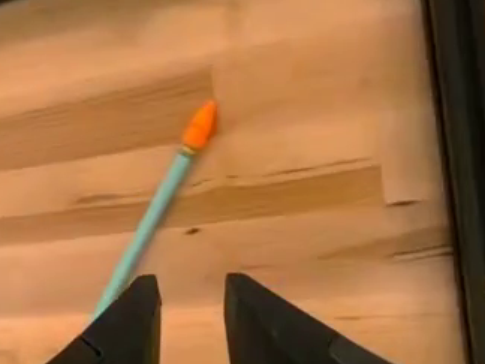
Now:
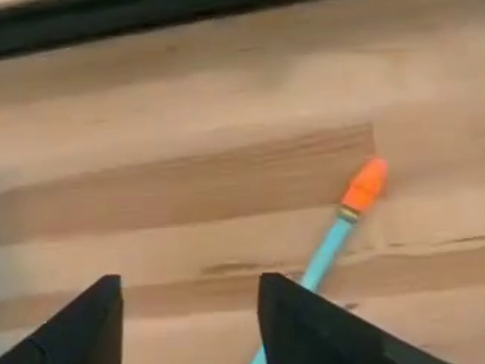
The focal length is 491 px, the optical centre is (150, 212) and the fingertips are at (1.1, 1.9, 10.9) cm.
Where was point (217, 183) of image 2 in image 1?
[84, 126]
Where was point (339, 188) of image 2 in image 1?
[181, 128]
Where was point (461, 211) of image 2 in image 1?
[287, 146]
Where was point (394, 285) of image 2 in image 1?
[230, 213]
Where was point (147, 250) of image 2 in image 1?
[31, 186]
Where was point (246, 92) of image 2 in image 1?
[107, 45]
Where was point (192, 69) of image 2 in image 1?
[64, 28]
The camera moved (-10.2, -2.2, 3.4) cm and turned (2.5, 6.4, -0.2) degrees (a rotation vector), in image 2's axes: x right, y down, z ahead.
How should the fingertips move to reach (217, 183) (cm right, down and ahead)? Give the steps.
Match in image 1: (84, 126)
Lens distortion: small
Without the rotation = (84, 126) rotated by (-2.5, -6.4, 0.2) degrees = (28, 146)
Parallax in x = 28 - 217 = -189 px
Pixels from centre = 28 - 150 = -122 px
Depth = (focal length * move right - pixels from centre * move ahead) / parallax = (491 * (-10.2) - (-122) * 3.4) / (-189) = (-5008.2 - (-414.8)) / (-189) = -4593.4 / (-189) = 24.3 cm
Right of the camera = (x - centre x) * depth / focal length = (217 - 150) * 24.3 / 491 = 3.3 cm
Down from the camera = (y - centre y) * depth / focal length = (183 - 212) * 24.3 / 491 = -1.4 cm
From the fingertips = (right, down, depth) - fingertips = (3.3, -1.4, 24.3) - (1.1, 1.9, 10.9) = (2.2, -3.3, 13.4) cm
Between the fingers? no
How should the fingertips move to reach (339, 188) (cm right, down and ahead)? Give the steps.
Match in image 1: (181, 128)
Lens distortion: small
Without the rotation = (181, 128) rotated by (-2.5, -6.4, 0.2) degrees = (126, 150)
Parallax in x = 126 - 339 = -213 px
Pixels from centre = 126 - 150 = -24 px
Depth = (focal length * move right - pixels from centre * move ahead) / parallax = (491 * (-10.2) - (-24) * 3.4) / (-213) = (-5008.2 - (-81.6)) / (-213) = -4926.6 / (-213) = 23.1 cm
Right of the camera = (x - centre x) * depth / focal length = (339 - 150) * 23.1 / 491 = 8.9 cm
Down from the camera = (y - centre y) * depth / focal length = (188 - 212) * 23.1 / 491 = -1.1 cm
From the fingertips = (right, down, depth) - fingertips = (8.9, -1.1, 23.1) - (1.1, 1.9, 10.9) = (7.8, -3.0, 12.2) cm
Between the fingers? no
